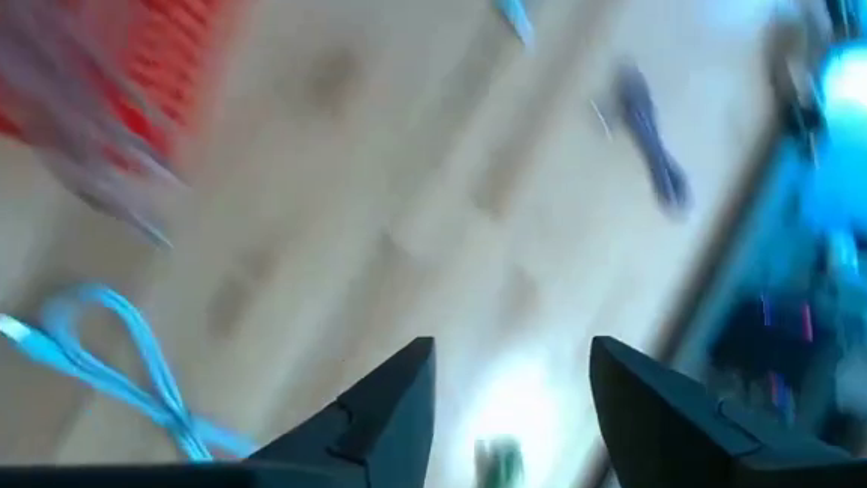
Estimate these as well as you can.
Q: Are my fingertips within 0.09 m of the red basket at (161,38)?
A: No
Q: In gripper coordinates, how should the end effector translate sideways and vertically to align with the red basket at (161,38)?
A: Left: 0.141 m, up: 0.077 m
